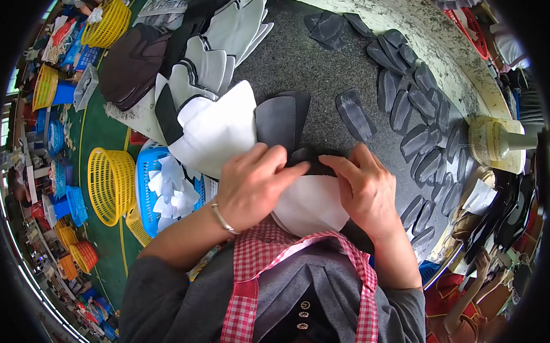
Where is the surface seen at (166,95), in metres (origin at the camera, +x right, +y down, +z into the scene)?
(-0.200, -0.141, 0.272)

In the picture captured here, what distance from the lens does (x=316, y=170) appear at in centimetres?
27.7

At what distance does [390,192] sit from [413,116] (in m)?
0.17

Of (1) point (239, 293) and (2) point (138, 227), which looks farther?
(2) point (138, 227)

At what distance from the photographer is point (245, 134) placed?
271 mm

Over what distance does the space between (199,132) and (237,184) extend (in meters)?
0.12

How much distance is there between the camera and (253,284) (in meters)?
0.17

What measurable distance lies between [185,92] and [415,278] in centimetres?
51.1

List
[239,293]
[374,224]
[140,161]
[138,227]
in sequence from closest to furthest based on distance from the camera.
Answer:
[239,293]
[374,224]
[140,161]
[138,227]

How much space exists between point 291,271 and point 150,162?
96.9cm

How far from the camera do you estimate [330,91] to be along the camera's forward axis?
0.865 feet

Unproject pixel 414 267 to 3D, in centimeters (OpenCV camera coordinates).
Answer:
(24.8, 17.0, 21.6)

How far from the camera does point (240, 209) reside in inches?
8.76

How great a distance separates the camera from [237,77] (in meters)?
0.27

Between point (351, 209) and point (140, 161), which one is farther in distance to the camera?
point (140, 161)

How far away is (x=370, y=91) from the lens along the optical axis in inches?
10.11

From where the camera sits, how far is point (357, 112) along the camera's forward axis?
0.27 m

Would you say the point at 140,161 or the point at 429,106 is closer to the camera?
the point at 429,106

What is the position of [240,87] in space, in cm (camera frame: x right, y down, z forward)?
(-4.7, -11.5, 22.6)

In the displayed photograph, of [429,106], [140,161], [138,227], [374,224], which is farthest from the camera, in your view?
[138,227]

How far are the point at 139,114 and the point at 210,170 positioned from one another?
0.23m

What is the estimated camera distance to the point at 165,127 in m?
0.28

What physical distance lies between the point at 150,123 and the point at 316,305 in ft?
1.43
